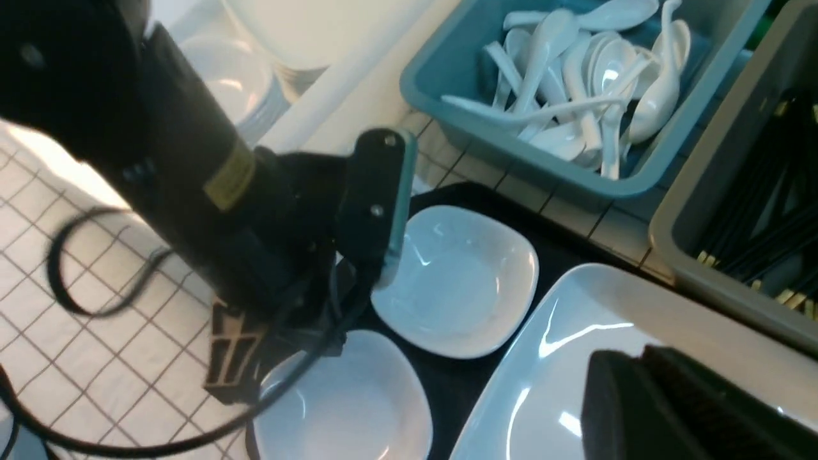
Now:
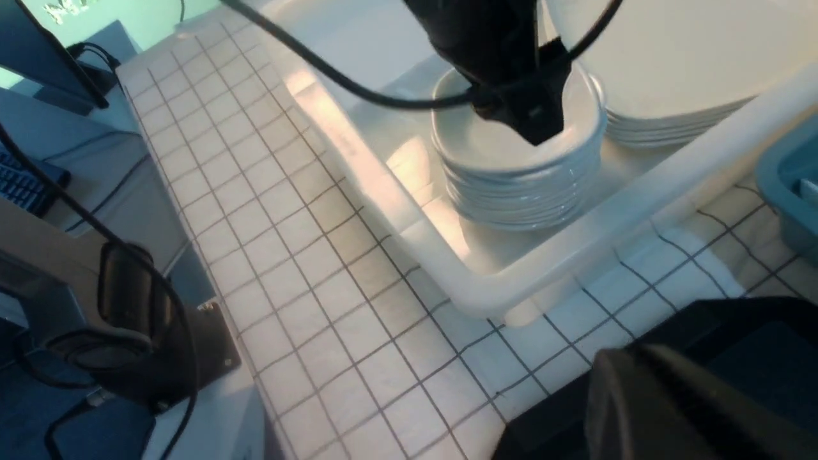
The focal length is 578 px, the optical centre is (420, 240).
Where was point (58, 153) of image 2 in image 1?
out of view
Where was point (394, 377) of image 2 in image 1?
[156, 350]
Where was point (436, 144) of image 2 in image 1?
hidden
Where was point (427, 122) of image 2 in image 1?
hidden
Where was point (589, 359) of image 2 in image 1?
hidden
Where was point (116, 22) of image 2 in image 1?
out of view
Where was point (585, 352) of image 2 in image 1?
hidden
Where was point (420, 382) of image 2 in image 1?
[183, 346]
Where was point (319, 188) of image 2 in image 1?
[44, 205]
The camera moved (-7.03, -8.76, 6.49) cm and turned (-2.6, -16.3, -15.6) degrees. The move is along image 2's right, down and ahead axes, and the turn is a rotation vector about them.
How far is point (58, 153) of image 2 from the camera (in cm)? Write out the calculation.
Same point in image 1: out of view, so can't triangulate
Depth ≈ 94.7 cm
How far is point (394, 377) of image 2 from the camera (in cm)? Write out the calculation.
Same point in image 1: (156, 350)
Lens distortion: small
Without the rotation = (156, 350) rotated by (2.6, 16.3, 15.6) degrees = (321, 268)
Parallax in y = 268 − 377 = -109 px
Pixels from centre = 268 − 240 = 28 px
Depth = (focal length × move down − pixels from centre × move ahead) / parallax = (578 × (-8.76) − 28 × 6.49) / (-109) = (-5063.28 − 181.72) / (-109) = -5245 / (-109) = 48.1 cm
